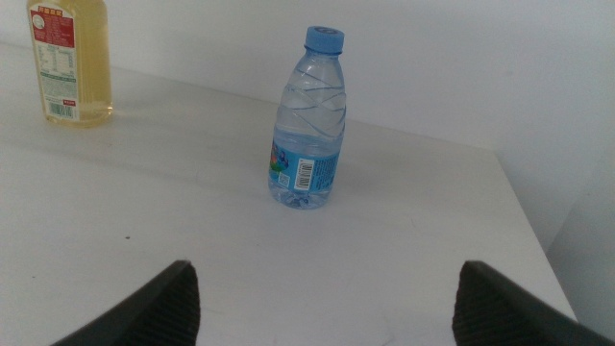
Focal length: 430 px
Suppose the yellow juice bottle located at <69, 32> stays put and the blue cap located at <323, 37> gets nudged toward it. Seen from the camera, does the blue cap located at <323, 37> slide right or left? Answer in JSON.
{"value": "left"}

If the yellow juice bottle located at <69, 32> and the blue cap located at <323, 37> were packed into a tray keeping their left-to-right order from the photo, which end would the blue cap located at <323, 37> go in, left or right? Answer in JSON.
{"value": "right"}

